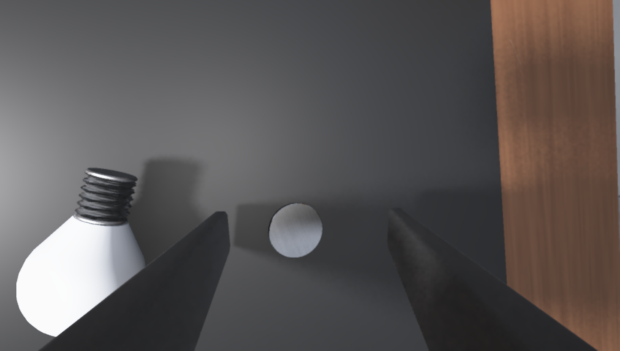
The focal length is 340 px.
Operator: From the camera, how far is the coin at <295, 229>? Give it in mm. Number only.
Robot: 132
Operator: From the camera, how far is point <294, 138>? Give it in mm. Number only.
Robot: 130
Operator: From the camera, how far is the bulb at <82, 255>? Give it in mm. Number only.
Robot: 89
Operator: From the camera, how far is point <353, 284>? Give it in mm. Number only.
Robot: 144
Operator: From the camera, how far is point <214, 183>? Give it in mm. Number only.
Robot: 123
